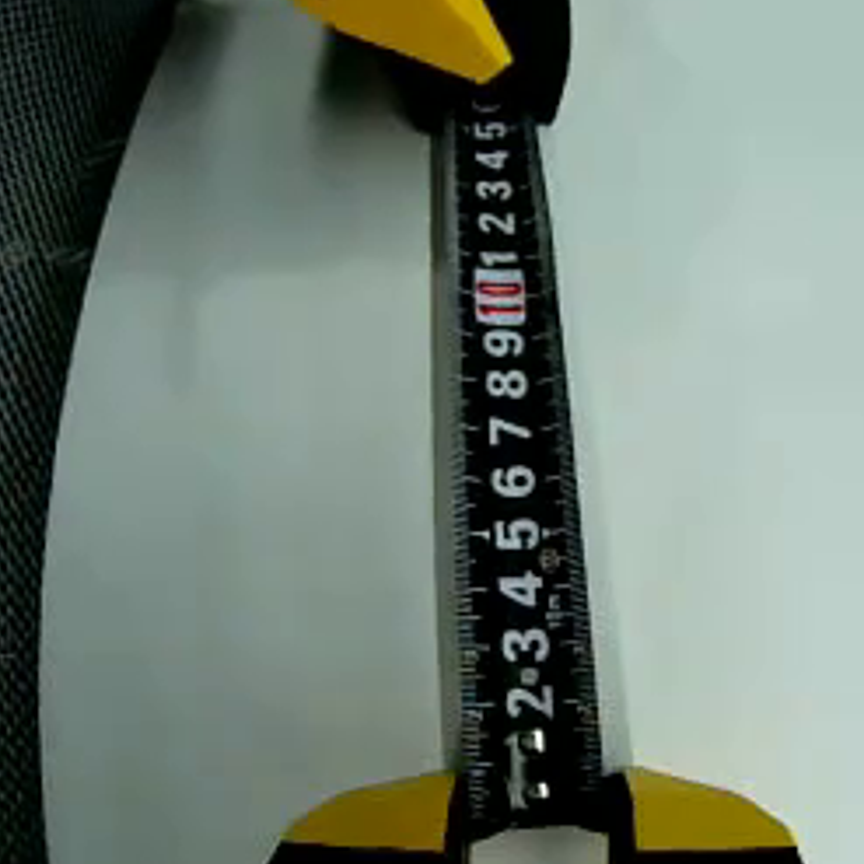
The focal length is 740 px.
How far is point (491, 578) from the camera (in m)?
0.12
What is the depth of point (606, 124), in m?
0.18
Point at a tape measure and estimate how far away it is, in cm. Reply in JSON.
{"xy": [526, 732], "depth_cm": 10.8}
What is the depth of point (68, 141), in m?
0.19
